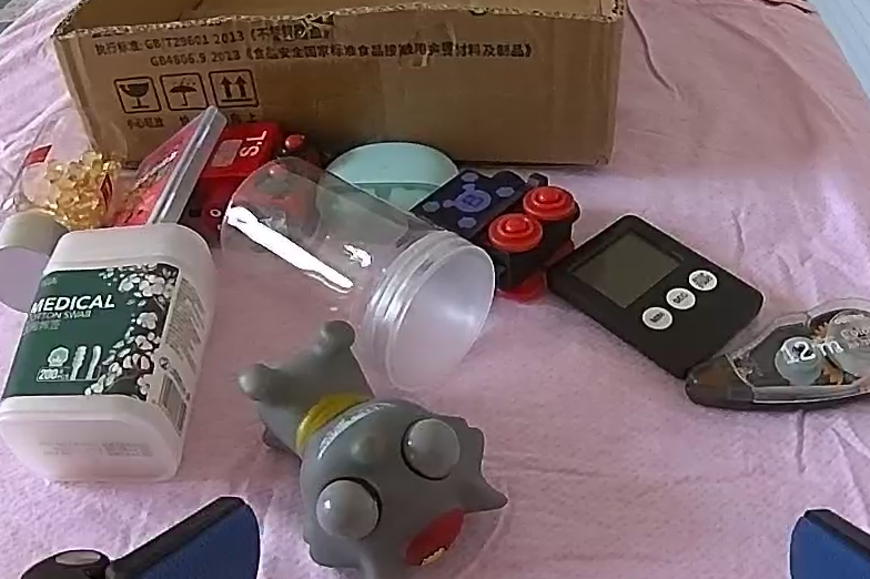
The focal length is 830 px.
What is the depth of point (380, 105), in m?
0.342
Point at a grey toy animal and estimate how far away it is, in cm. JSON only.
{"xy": [391, 471], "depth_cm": 22.1}
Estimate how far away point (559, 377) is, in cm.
28.9
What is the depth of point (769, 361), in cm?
28.4
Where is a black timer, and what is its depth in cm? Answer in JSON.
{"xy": [668, 302], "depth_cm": 30.3}
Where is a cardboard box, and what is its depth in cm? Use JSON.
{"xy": [366, 27], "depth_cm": 31.4}
